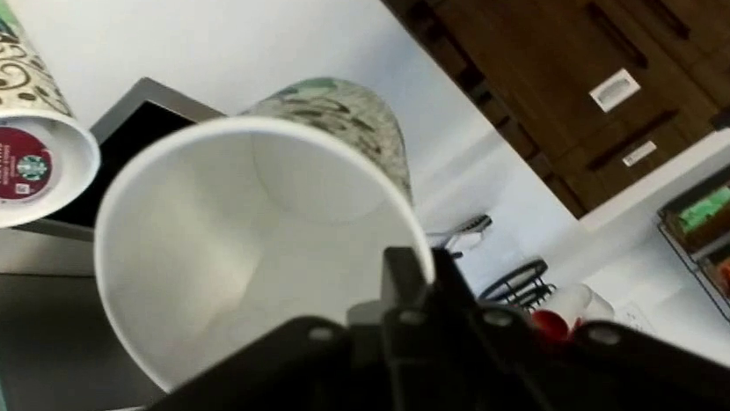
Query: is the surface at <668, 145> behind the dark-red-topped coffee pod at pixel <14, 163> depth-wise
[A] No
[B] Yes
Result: [B] Yes
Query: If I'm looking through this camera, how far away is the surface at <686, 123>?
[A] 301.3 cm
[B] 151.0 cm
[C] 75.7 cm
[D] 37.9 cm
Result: [B] 151.0 cm
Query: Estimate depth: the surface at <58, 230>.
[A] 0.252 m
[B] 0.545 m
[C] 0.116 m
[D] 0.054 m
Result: [B] 0.545 m
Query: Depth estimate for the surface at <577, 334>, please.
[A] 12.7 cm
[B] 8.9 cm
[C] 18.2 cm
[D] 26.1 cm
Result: [A] 12.7 cm
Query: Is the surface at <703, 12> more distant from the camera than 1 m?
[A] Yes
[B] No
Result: [A] Yes
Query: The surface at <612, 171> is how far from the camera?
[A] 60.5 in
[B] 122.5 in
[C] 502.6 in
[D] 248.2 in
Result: [A] 60.5 in
